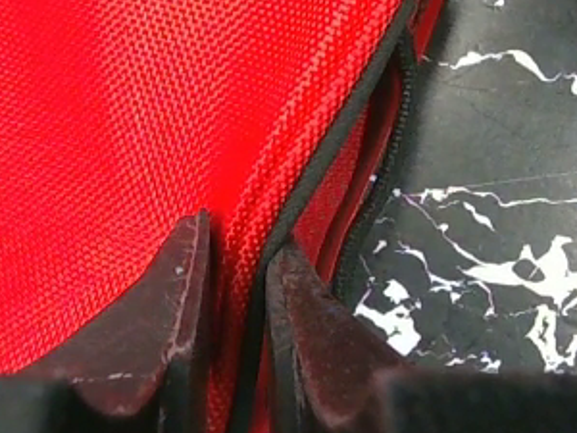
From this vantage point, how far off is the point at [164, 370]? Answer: It's roughly 8 cm from the lens.
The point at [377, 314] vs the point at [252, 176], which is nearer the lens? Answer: Looks like the point at [252, 176].
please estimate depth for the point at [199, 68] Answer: Estimated at 14 cm.
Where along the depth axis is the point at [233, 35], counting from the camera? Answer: Its depth is about 14 cm.
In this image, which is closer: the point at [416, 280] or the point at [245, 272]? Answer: The point at [245, 272] is closest.
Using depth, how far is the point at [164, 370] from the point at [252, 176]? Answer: I get 5 cm.
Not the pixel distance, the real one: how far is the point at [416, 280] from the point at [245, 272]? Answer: Estimated: 13 cm.
